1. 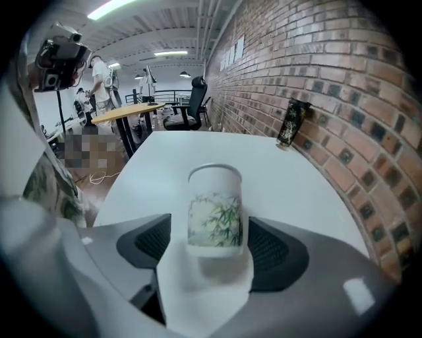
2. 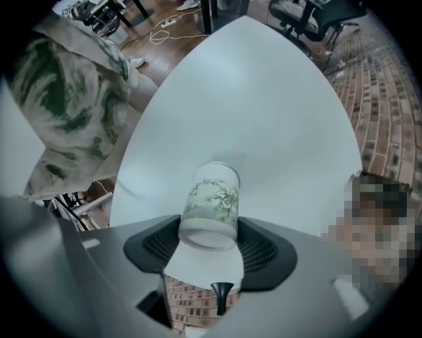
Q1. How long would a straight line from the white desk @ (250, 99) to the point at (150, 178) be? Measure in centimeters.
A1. 22.5

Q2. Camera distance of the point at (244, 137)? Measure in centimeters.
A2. 14.5

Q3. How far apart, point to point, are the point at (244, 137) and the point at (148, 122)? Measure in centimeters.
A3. 16.4

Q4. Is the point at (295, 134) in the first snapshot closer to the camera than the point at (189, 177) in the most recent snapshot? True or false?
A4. false

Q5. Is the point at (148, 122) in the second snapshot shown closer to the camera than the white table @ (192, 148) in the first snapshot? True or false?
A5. true

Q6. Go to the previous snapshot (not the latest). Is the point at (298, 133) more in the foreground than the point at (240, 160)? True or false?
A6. false

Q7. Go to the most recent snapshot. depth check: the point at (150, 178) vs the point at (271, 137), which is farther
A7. point at (150, 178)

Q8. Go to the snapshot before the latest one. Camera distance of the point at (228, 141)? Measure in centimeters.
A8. 34.0

